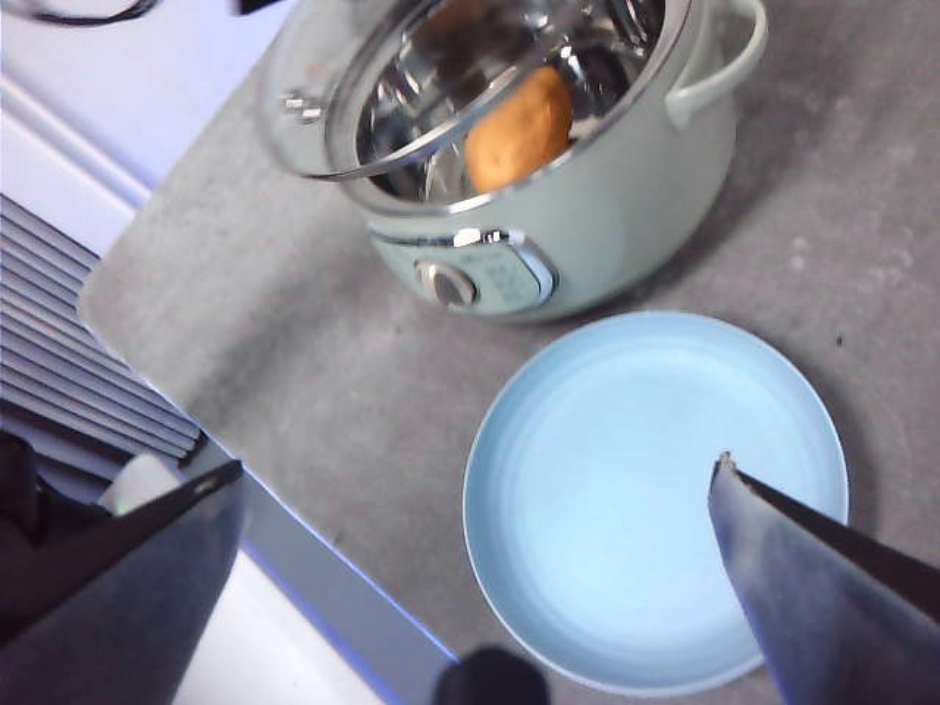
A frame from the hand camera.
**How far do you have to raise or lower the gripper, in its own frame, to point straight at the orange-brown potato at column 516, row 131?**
Up by 0.051 metres

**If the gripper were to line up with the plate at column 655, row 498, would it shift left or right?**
Right

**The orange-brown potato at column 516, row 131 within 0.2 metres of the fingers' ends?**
No

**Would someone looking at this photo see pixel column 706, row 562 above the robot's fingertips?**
No

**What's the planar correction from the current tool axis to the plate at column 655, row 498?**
Right by 0.095 metres, down by 0.133 metres

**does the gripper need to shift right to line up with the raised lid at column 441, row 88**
No

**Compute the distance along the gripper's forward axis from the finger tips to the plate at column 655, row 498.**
0.191 metres

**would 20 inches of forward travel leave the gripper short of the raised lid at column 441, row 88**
No

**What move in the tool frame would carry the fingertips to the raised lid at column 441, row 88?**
Left by 0.026 metres, up by 0.075 metres, forward by 0.360 metres

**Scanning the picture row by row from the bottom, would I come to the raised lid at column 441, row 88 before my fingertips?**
No

